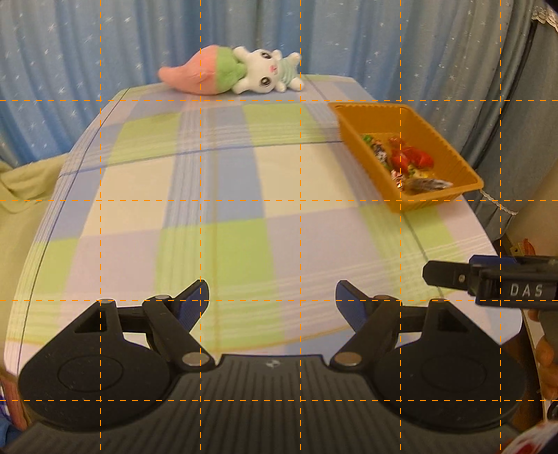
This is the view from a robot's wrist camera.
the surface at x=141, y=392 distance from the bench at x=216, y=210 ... 34.3 centimetres
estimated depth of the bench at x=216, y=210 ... 37.8 centimetres
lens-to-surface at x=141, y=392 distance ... 4.4 centimetres
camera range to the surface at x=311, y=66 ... 79.7 centimetres
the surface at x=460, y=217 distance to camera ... 38.4 centimetres
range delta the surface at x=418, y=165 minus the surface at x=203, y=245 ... 10.2 centimetres
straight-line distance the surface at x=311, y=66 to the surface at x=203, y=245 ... 76.9 centimetres
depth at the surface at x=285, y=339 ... 26.5 centimetres
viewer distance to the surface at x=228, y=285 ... 30.4 centimetres
